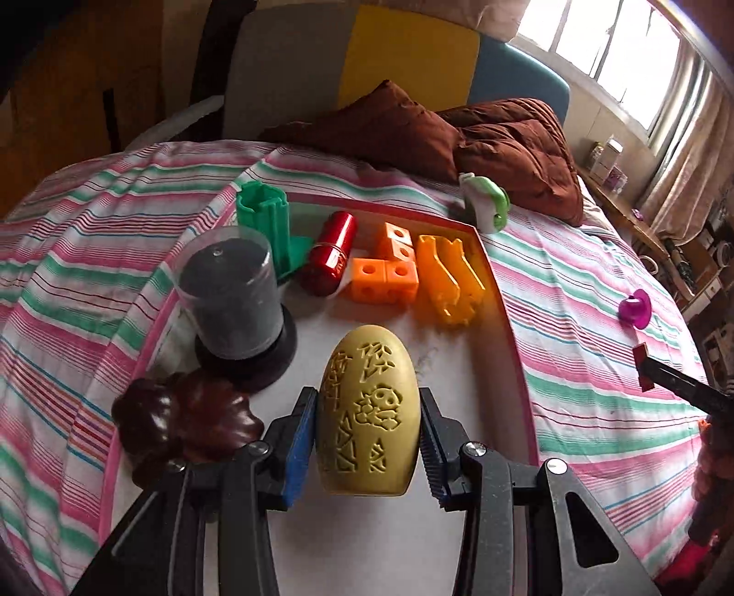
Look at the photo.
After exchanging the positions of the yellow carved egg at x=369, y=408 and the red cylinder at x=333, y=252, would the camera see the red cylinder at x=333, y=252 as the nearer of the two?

yes

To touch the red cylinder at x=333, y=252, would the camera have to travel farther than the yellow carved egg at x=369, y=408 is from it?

yes

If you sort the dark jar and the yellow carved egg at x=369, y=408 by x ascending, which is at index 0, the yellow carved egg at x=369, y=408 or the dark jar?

the dark jar

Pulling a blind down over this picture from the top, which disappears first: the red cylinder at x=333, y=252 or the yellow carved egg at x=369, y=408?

the red cylinder

